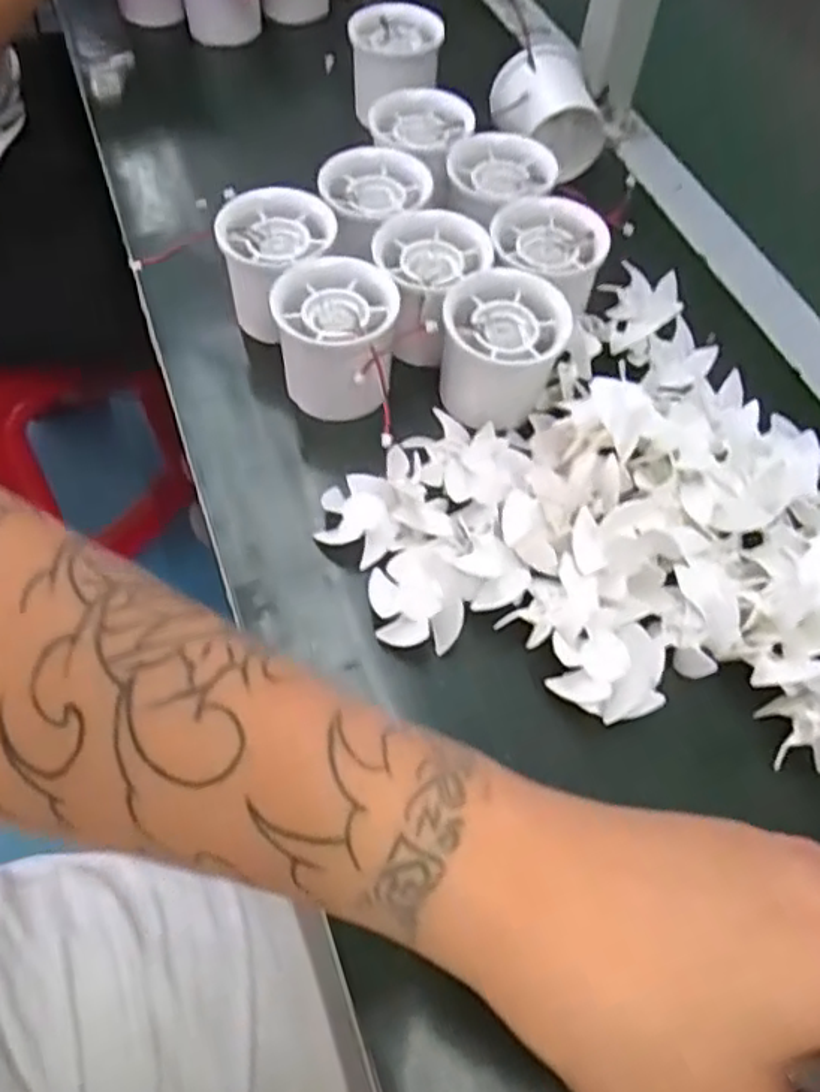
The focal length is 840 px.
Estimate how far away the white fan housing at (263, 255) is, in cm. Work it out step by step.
Opposite edges: (273, 186), (273, 345)
Physical size ≈ 7.9 cm
Apparent size = 345 - 186 = 159 px
Depth = focal length * physical size / apparent size = 840 * 7.9 / 159 = 41.7 cm
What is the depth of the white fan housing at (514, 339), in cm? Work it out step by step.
Opposite edges: (506, 268), (506, 431)
Physical size ≈ 7.4 cm
Apparent size = 431 - 268 = 163 px
Depth = focal length * physical size / apparent size = 840 * 7.4 / 163 = 38.1 cm
